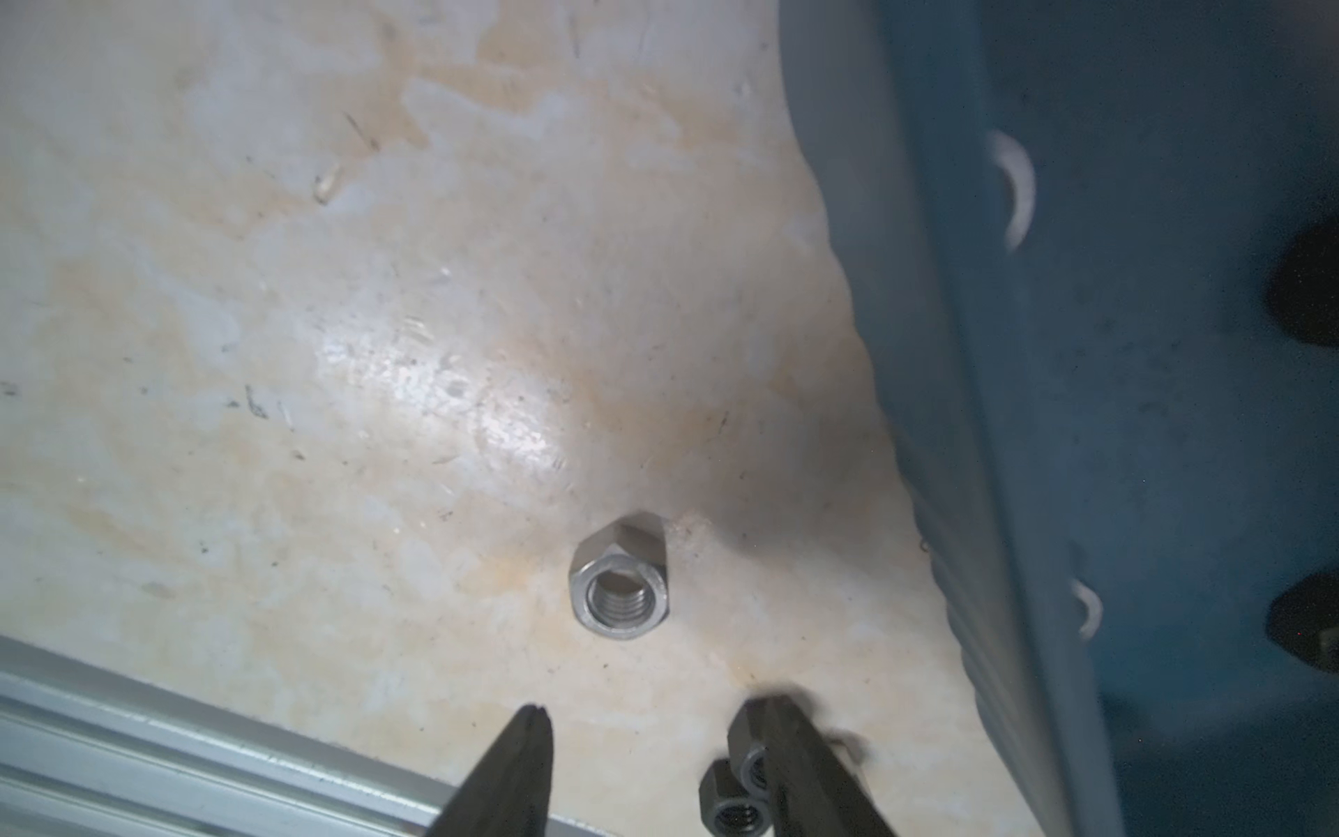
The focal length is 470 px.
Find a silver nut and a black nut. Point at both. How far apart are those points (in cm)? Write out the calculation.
Silver nut: at (616, 577), depth ≈ 12.2 cm
Black nut: at (746, 727), depth ≈ 13.9 cm
Gap across the image ≈ 5.9 cm
Depth gap = 13.9 - 12.2 = 1.7 cm
Straight-line distance = √(gap across the image² + depth gap²) = √(5.9² + 1.7²) = 6.1 cm
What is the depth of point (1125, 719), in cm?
14.4
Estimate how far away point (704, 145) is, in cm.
9.1
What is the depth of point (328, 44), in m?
0.08
